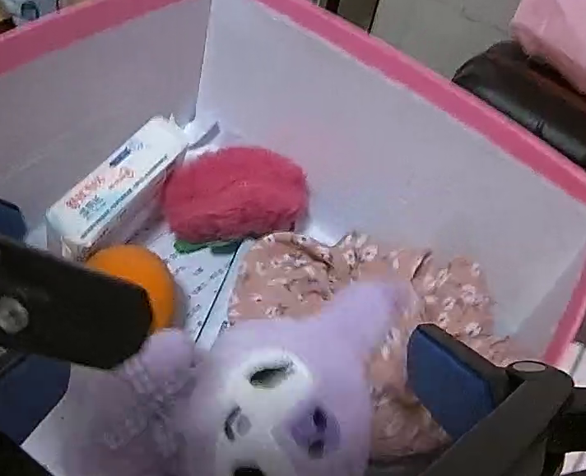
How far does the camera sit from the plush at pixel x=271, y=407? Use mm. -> 173 millimeters.
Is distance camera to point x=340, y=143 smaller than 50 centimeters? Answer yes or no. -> Yes.
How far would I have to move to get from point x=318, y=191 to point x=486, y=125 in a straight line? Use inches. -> 3.7 inches.
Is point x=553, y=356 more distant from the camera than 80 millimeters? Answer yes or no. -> Yes.
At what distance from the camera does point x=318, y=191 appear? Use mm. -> 291 millimeters.
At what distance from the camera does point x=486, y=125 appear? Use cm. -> 22.1 centimeters.
